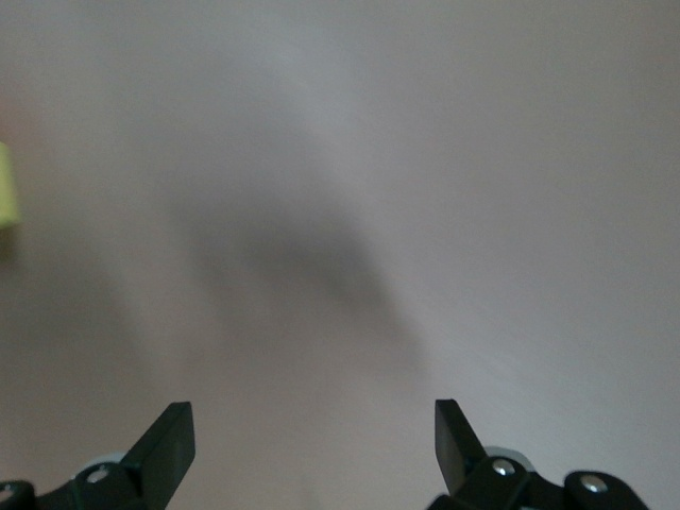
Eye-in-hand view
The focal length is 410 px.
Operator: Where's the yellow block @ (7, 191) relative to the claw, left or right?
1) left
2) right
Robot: 1)
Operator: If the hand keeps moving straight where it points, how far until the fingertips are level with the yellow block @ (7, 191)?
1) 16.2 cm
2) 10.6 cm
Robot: 1)
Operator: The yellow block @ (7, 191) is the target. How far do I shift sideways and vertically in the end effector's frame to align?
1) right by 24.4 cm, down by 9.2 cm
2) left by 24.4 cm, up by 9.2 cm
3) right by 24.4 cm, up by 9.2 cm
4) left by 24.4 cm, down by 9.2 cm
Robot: 2)
